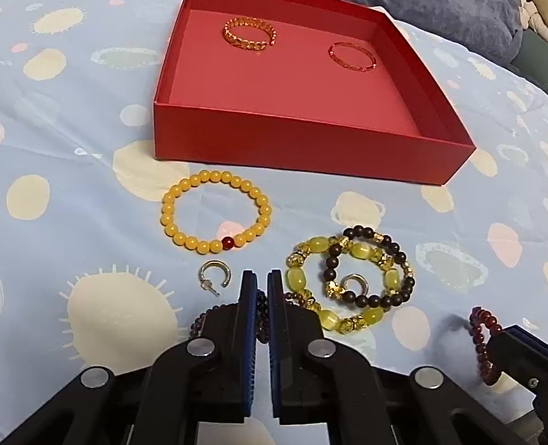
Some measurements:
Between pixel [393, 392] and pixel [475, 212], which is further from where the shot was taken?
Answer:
Pixel [475, 212].
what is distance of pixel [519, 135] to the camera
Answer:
38.7 centimeters.
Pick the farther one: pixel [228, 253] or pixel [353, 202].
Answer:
Pixel [353, 202].
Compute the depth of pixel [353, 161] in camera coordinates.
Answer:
23.8 centimeters.
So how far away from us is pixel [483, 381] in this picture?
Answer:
19.1 centimeters.
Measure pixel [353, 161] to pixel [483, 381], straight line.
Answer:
18.7 centimeters.
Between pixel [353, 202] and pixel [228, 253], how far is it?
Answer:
9.9 centimeters.
